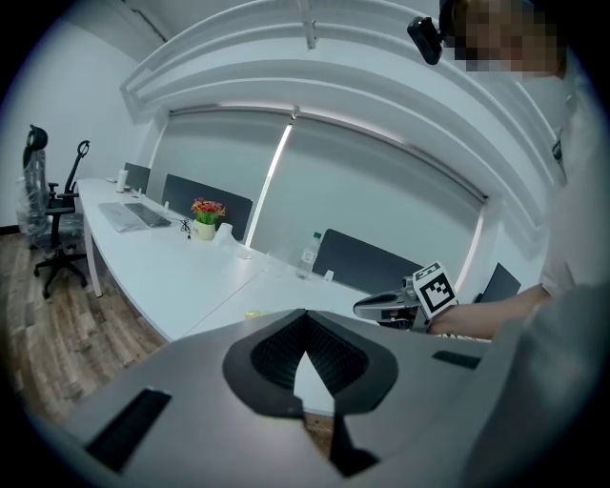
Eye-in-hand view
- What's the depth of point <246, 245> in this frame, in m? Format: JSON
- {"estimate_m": 1.071}
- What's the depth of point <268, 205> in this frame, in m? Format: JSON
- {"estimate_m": 1.014}
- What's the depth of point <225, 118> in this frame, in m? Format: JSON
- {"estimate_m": 0.985}
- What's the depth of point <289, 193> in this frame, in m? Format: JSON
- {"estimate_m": 0.983}
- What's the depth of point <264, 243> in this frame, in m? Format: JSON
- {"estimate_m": 1.052}
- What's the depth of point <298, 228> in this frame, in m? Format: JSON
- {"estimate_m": 1.001}
